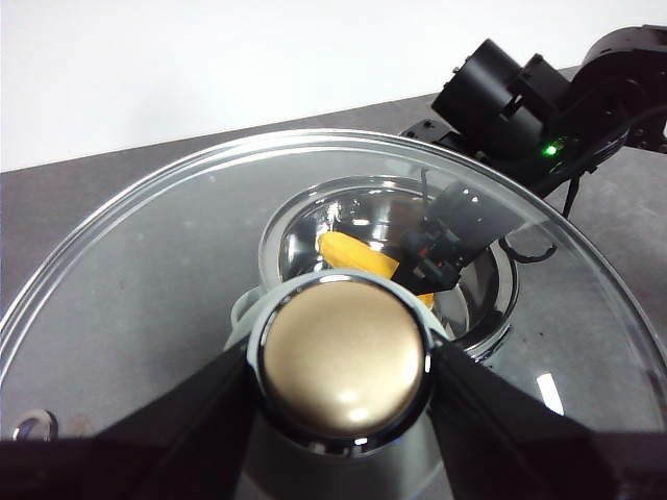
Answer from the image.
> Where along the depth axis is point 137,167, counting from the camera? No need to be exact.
Looks like 73 cm.
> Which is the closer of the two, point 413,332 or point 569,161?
I'd say point 413,332.
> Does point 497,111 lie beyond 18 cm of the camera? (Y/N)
Y
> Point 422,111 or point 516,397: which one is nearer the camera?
point 516,397
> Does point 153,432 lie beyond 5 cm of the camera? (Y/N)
Y
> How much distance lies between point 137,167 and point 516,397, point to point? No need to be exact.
Around 74 cm, point to point.
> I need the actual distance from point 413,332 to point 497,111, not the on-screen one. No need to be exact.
My estimate is 25 cm.
